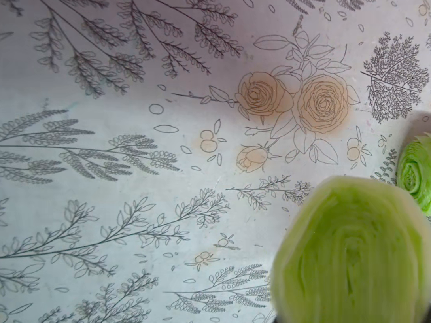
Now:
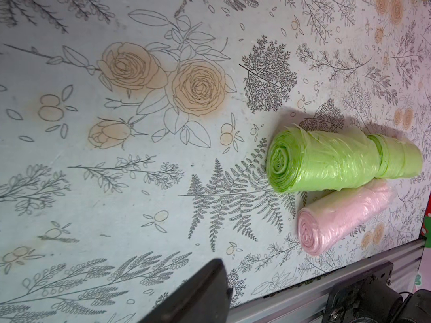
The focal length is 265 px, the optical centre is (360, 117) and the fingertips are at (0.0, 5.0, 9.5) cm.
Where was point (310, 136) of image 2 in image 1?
out of view
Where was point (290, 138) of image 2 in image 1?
[422, 153]
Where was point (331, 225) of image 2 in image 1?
out of view
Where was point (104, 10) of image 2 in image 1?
[234, 45]
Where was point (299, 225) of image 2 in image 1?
out of view
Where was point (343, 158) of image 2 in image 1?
out of view
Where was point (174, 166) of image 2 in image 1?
[307, 184]
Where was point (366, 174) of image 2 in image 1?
out of view
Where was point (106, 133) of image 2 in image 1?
[249, 158]
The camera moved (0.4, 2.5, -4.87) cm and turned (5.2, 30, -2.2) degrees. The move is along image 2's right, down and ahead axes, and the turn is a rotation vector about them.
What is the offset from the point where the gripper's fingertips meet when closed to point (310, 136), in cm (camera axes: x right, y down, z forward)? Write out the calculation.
Match in image 1: out of view, so can't triangulate
Estimated depth ≈ 24.9 cm
Right of the camera ≈ -4.7 cm
Down from the camera ≈ 1.6 cm
From the fingertips = (right, down, depth) − fingertips = (-4.7, 1.6, 24.9) − (0.0, 5.0, 9.5) = (-4.7, -3.4, 15.4) cm
Would the fingertips close on that exact spot? no
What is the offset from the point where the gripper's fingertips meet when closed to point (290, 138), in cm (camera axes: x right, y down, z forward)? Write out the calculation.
Match in image 1: (422, 153)
Lens distortion: small
With the camera's turn undone = (422, 153) rotated by (-5.2, -30, 2.2) degrees = (278, 179)
Parallax in y = 179 − 138 = 41 px
Pixels from centre = 179 − 117 = 62 px
Depth = (focal length × move down − pixels from centre × move ahead) ÷ parallax = (265 × 2.5 − 62 × (-4.87)) ÷ 41 = (662.5 − (-301.94)) ÷ 41 = 964.44 ÷ 41 = 23.5 cm
Right of the camera ≈ -6.1 cm
Down from the camera ≈ 1.7 cm
From the fingertips = (right, down, depth) − fingertips = (-6.1, 1.7, 23.5) − (0.0, 5.0, 9.5) = (-6.1, -3.3, 14.0) cm
Would the fingertips close on that exact spot? no
